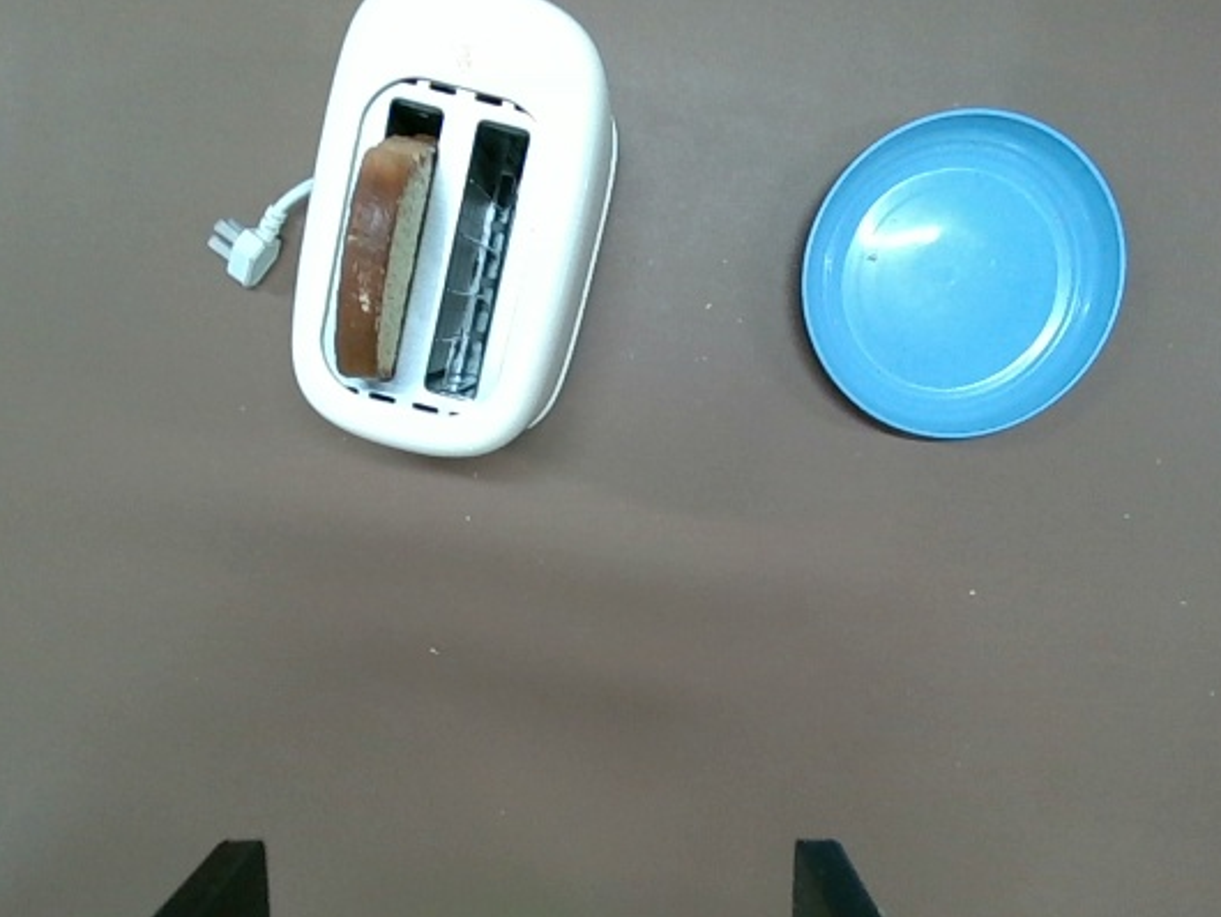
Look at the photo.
Looking at the blue plate @ (964, 263), how wide is it?
Answer:
Approximately 0.196 m
Could you work out the distance between the bread slice @ (390, 194) and the blue plate @ (964, 263)?
Answer:
Approximately 0.379 m
How far from the camera would you say the blue plate @ (964, 263) is?
Answer:
Approximately 0.564 m
depth from camera for the bread slice @ (390, 194)
Answer:
Approximately 0.360 m
